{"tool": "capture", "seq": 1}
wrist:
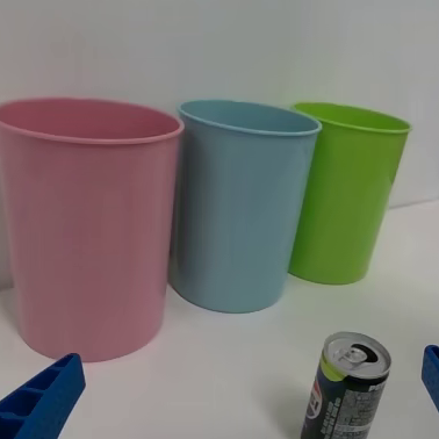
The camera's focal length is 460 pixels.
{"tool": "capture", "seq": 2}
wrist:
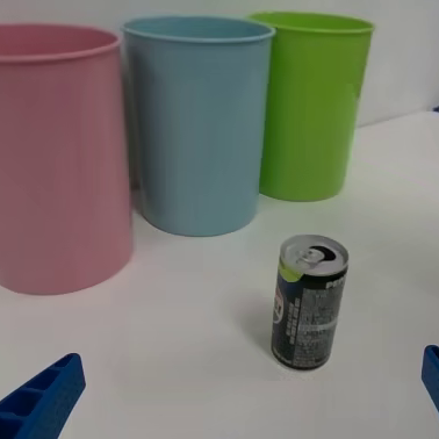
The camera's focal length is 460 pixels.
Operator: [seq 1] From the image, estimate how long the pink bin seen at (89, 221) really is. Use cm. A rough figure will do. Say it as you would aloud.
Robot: twenty-seven centimetres
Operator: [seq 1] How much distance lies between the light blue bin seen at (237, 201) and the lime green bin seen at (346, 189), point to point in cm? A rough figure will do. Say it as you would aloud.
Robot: sixteen centimetres
